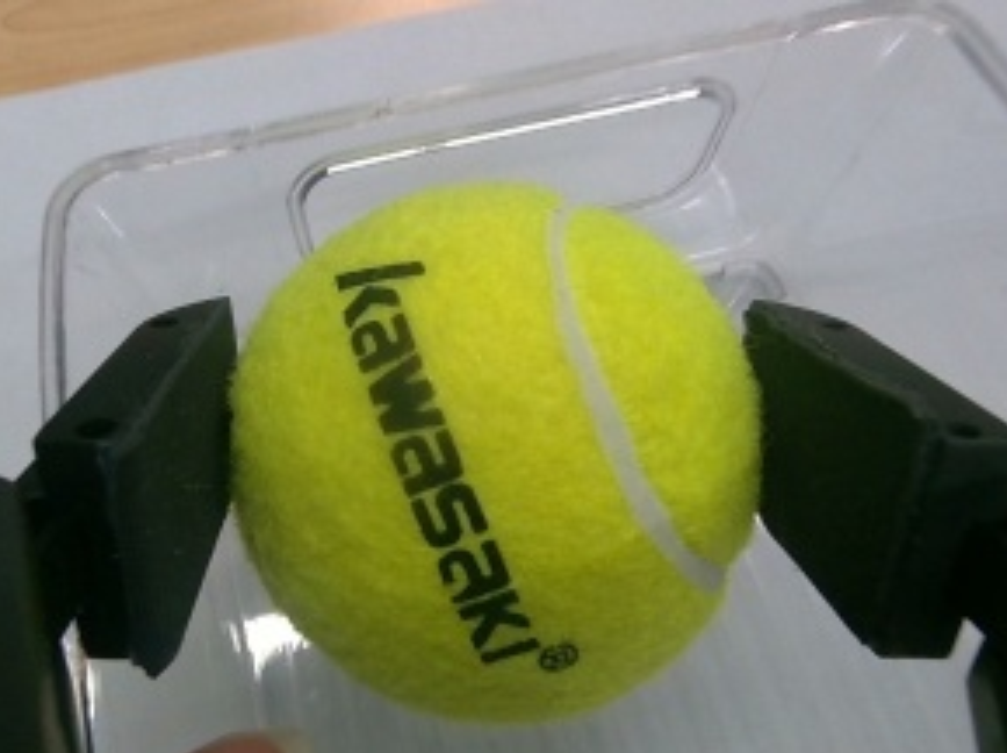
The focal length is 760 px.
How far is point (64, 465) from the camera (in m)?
0.075
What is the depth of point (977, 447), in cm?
7.4
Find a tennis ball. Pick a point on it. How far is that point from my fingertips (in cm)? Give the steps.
Where the fingertips would meet: at (472, 386), depth ≈ 10.8 cm
Tennis ball: at (493, 458), depth ≈ 8.2 cm
Forward = object depth - fingertip depth = 8.2 - 10.8 = -2.6 cm
Right of the fingertips ≈ 0.1 cm
Down from the fingertips ≈ 0.9 cm
Straight-line distance = √(forward² + right² + down²) = √((-2.6)² + 0.1² + 0.9²) = 2.8 cm
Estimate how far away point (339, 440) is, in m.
0.085
